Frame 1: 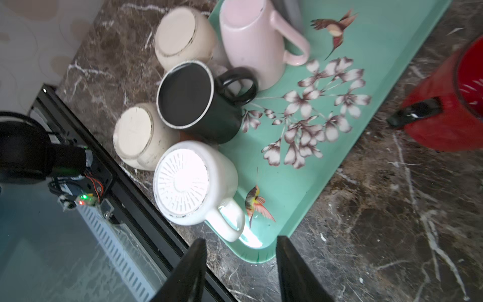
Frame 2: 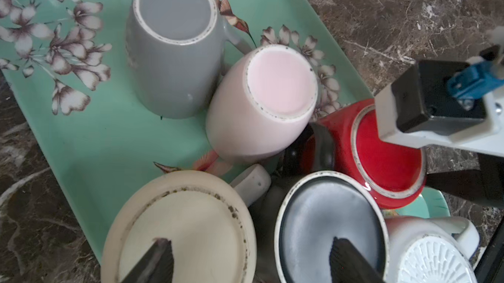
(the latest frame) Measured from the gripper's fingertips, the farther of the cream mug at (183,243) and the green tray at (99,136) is the green tray.
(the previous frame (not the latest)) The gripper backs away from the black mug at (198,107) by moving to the right.
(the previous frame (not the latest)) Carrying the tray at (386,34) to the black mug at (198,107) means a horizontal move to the left in the frame.
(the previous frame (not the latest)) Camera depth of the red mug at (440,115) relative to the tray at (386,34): closer.
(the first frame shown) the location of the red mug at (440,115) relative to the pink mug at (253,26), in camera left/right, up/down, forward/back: 16.2 cm to the right, 9.1 cm down and 2.7 cm back
